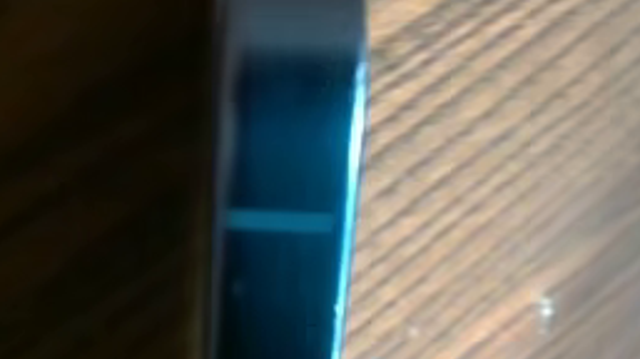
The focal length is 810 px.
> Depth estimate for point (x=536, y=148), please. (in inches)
7.7 in or so.
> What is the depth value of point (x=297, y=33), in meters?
It's 0.054 m away.
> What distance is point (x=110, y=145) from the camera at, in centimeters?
Around 10.7 cm.
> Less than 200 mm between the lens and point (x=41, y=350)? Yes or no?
Yes.
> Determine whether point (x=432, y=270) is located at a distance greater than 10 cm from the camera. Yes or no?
Yes.
